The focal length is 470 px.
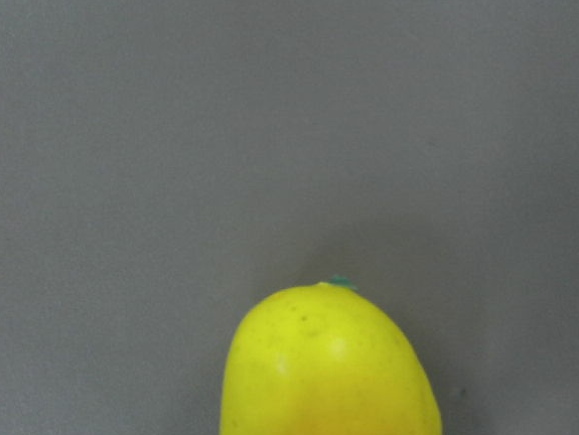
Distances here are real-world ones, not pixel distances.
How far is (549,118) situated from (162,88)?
5.45 inches

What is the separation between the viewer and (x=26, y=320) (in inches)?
6.53

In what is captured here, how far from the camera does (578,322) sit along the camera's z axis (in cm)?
16.5

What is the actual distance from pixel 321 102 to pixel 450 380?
4.29 inches

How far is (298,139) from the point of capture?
166mm

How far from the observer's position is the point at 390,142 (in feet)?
0.546

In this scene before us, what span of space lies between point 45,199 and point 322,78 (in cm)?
10.7

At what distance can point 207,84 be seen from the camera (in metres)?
0.167

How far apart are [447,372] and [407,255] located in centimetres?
4.4

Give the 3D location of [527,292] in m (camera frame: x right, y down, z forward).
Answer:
(0.085, 0.027, 0.165)

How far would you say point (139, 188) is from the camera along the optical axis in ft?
0.546

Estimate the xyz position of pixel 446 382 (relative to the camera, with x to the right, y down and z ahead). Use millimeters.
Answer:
(56, 59, 164)

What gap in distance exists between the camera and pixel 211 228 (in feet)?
0.545

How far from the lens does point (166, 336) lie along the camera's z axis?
0.542 feet

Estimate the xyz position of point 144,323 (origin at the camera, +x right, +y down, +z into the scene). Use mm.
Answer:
(-51, 38, 165)

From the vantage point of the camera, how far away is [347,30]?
167 millimetres

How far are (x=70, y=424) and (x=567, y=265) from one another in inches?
7.30

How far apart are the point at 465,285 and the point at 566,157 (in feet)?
0.192
